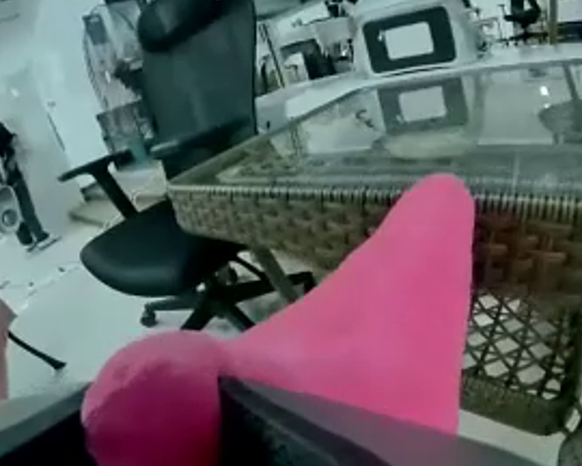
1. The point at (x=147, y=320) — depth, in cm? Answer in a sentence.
It's roughly 117.2 cm from the lens.
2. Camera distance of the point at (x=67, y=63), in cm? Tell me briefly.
About 316.9 cm.
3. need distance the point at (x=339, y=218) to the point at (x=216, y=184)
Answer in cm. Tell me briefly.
Straight line: 15.6 cm.
